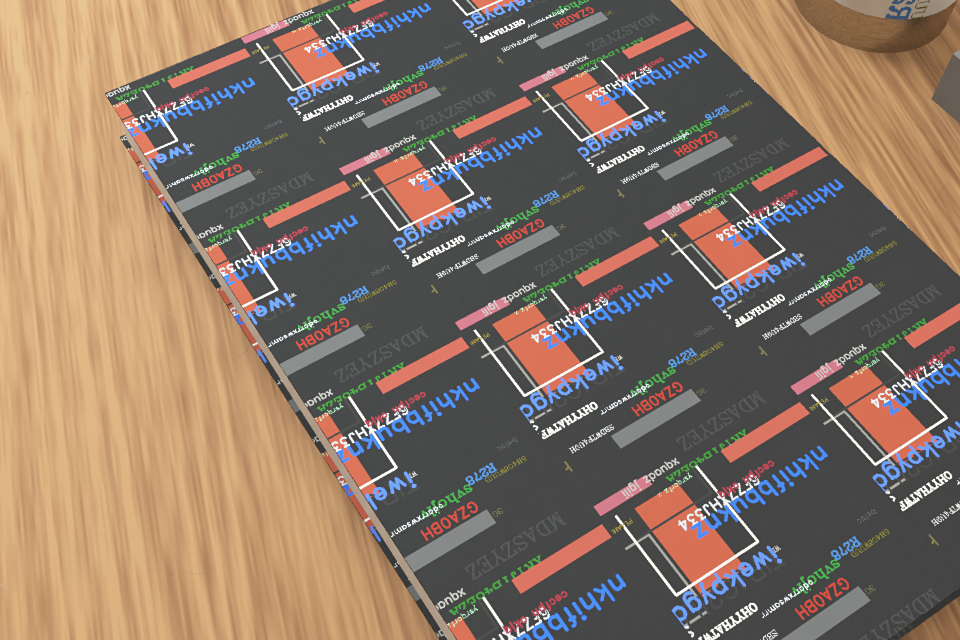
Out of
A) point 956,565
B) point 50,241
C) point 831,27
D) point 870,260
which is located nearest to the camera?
point 956,565

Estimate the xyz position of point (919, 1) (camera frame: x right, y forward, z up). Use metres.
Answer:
(0.141, 0.381, 0.102)

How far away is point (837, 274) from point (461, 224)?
104mm

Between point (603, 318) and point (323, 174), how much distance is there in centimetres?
9.1

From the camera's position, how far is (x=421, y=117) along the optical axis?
1.155 ft

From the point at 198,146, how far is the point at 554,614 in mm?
170

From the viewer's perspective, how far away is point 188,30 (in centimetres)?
39.8

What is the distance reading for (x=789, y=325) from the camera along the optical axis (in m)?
0.31

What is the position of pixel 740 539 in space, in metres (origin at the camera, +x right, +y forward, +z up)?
(0.061, 0.281, -0.052)

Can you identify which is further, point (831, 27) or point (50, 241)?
point (831, 27)

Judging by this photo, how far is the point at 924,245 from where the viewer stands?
0.33 m

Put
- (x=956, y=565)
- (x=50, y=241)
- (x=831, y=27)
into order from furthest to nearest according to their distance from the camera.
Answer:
(x=831, y=27), (x=50, y=241), (x=956, y=565)

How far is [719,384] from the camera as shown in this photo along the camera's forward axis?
0.30m

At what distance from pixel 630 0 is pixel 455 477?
17.7 centimetres

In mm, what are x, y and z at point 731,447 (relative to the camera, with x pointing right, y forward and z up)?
(62, 294, -31)

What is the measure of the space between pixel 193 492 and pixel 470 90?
0.471 feet

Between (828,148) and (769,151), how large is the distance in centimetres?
3.8

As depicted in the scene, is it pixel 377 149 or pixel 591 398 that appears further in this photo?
pixel 377 149

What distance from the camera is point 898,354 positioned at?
0.31 meters

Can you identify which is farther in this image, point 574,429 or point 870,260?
point 870,260

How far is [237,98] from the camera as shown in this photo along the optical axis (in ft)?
1.16

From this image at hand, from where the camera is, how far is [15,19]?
1.311 feet

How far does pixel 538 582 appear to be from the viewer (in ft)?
0.90
